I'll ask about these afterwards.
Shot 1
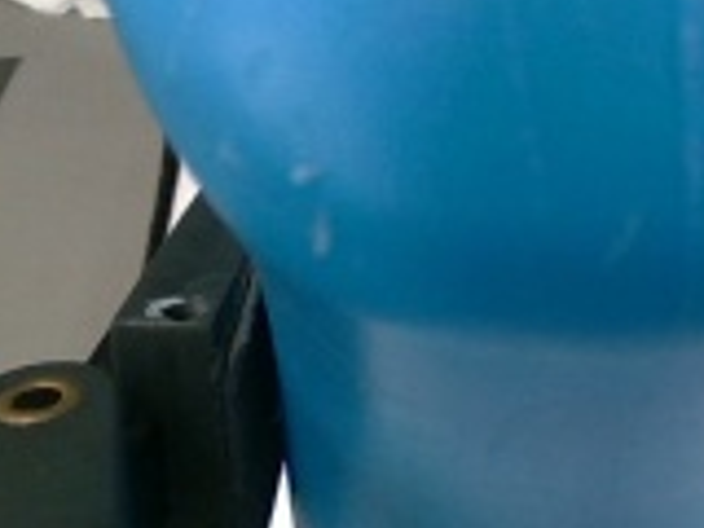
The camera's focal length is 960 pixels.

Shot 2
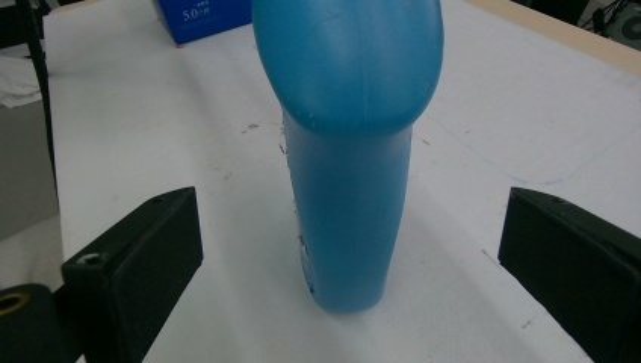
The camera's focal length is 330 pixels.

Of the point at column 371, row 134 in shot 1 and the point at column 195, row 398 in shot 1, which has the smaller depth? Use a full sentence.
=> Looking at the point at column 371, row 134 in shot 1 and the point at column 195, row 398 in shot 1, the camera sits closer to the point at column 371, row 134 in shot 1.
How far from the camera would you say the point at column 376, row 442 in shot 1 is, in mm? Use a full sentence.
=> The distance from the camera to the point at column 376, row 442 in shot 1 is 67 mm.
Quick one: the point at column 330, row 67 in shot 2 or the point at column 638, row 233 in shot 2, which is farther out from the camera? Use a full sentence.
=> In terms of distance to the camera, between the point at column 638, row 233 in shot 2 and the point at column 330, row 67 in shot 2 the larger belongs to the point at column 638, row 233 in shot 2.
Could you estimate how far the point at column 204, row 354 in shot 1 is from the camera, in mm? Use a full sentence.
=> Along the camera's viewing axis, the point at column 204, row 354 in shot 1 is 73 mm out.
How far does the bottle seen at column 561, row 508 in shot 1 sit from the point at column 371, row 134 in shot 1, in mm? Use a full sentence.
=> distance from the point at column 371, row 134 in shot 1 to the bottle seen at column 561, row 508 in shot 1 is roughly 31 mm
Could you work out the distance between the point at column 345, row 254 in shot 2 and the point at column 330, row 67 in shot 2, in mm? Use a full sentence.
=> The distance of the point at column 345, row 254 in shot 2 from the point at column 330, row 67 in shot 2 is about 81 mm.
